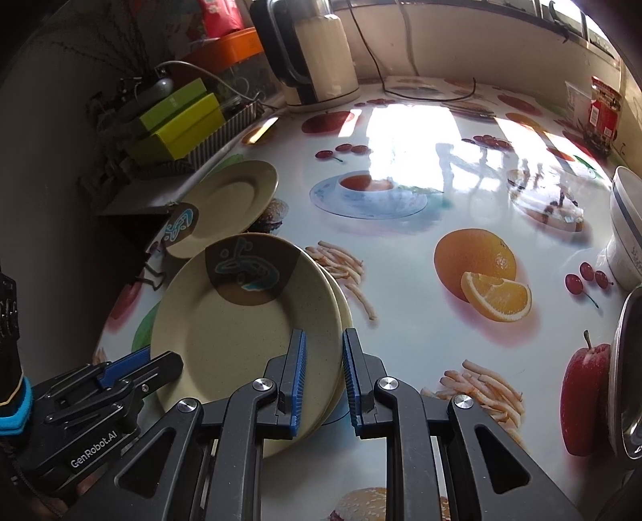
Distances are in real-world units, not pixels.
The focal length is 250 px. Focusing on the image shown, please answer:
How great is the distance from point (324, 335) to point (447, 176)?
186 millimetres

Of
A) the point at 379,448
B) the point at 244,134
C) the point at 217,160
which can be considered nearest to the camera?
the point at 379,448

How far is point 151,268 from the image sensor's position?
252mm

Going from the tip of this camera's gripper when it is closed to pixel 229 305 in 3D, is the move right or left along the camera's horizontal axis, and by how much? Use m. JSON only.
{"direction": "left", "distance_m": 0.064}

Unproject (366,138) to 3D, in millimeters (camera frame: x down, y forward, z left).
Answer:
(-163, 266, -56)

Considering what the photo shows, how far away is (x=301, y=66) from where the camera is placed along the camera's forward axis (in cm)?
28.9

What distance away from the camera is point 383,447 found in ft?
0.350

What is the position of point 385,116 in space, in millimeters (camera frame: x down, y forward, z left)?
(-222, 293, -92)

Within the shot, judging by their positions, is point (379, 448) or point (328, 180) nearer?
point (379, 448)

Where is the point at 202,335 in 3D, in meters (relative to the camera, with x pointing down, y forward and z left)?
(0.045, 0.158, 0.084)

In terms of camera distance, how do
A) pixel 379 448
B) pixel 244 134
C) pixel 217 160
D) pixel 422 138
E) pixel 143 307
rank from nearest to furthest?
1. pixel 379 448
2. pixel 143 307
3. pixel 422 138
4. pixel 217 160
5. pixel 244 134

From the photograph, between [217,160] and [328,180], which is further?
[217,160]

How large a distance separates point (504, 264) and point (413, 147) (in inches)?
6.57

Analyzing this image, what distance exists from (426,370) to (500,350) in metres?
0.049

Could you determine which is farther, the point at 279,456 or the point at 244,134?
the point at 244,134

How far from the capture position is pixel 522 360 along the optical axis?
0.344ft

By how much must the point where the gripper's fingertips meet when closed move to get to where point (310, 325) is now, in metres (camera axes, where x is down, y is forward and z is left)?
(-0.008, 0.000, 0.007)

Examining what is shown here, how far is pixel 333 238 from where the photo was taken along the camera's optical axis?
194 millimetres

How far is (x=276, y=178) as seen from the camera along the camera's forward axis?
0.232 m

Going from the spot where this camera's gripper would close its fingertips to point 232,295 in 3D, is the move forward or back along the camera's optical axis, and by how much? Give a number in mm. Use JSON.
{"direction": "forward", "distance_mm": 35}

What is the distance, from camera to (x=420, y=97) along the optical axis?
31.6 centimetres

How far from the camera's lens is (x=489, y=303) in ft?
0.430

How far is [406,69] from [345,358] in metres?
0.626

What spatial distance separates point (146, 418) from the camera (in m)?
0.147

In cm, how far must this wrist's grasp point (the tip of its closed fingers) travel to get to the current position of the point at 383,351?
3.9

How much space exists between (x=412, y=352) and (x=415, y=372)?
0.012m

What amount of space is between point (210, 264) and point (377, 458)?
170 millimetres
